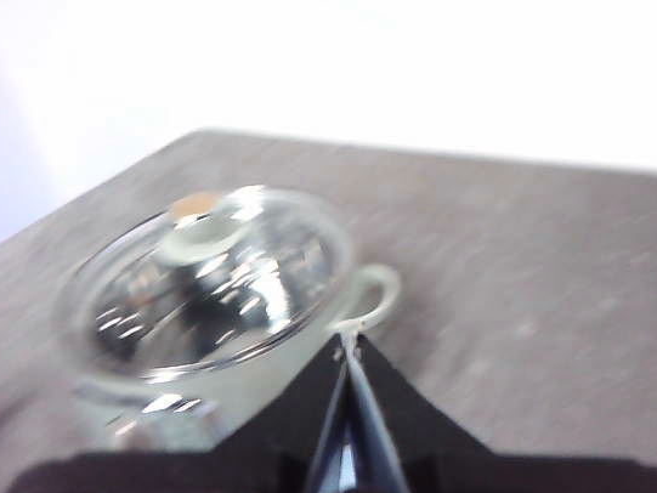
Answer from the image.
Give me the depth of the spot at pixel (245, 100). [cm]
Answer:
101.7
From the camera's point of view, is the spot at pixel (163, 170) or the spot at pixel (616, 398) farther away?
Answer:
spot at pixel (163, 170)
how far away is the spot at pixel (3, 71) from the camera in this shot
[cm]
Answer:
96.9
